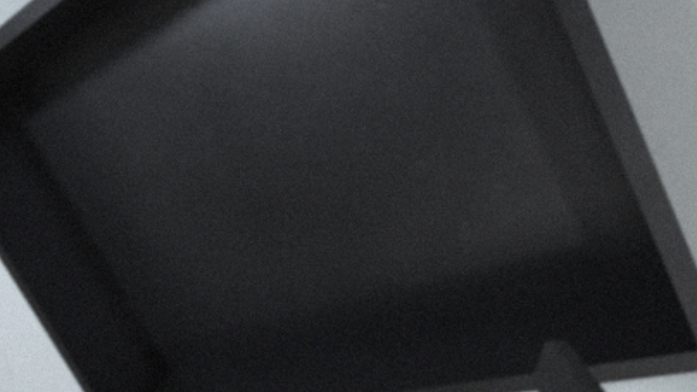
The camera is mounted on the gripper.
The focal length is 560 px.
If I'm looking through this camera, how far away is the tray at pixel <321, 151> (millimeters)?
225 millimetres
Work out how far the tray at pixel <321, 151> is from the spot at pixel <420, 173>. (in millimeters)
40 millimetres
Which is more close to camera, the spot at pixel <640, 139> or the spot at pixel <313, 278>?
The spot at pixel <640, 139>
